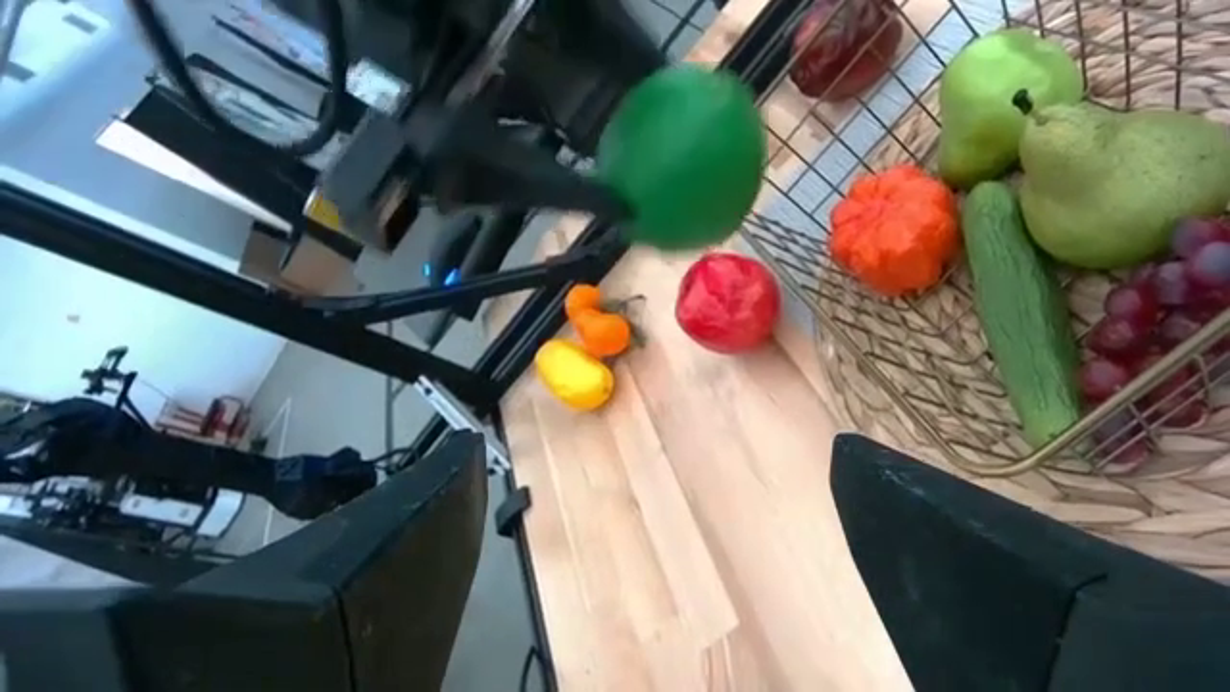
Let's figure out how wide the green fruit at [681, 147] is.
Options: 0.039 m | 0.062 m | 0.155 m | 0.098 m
0.062 m
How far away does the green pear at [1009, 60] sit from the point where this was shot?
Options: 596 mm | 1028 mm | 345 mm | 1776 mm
345 mm
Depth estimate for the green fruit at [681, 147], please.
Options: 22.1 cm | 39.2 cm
22.1 cm
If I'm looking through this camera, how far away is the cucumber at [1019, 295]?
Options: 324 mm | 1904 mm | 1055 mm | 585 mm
324 mm
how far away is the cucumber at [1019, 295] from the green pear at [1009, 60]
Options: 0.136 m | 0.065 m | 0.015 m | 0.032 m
0.136 m
